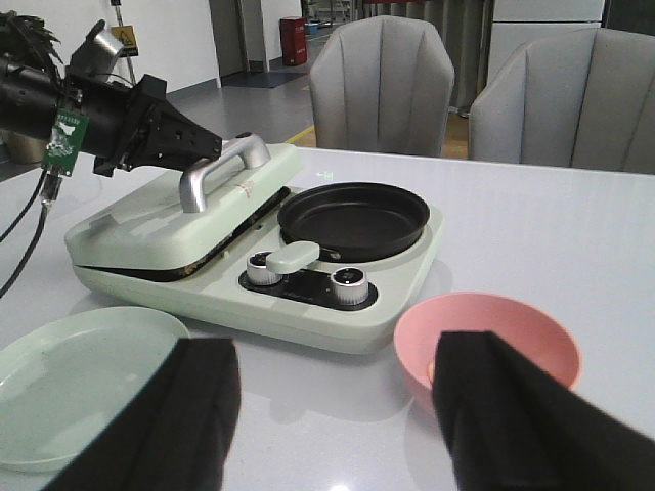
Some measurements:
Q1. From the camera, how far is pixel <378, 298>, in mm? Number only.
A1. 430

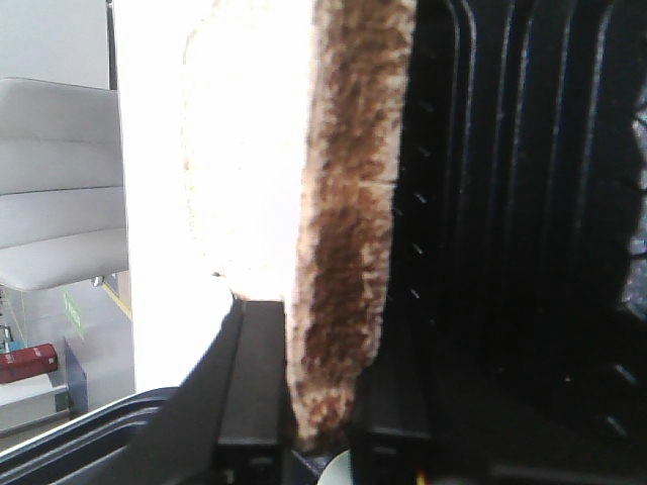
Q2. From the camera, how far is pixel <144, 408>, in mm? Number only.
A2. 194

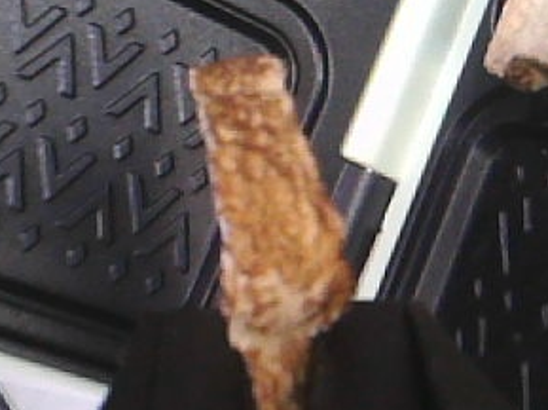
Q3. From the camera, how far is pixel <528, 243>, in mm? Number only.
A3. 248

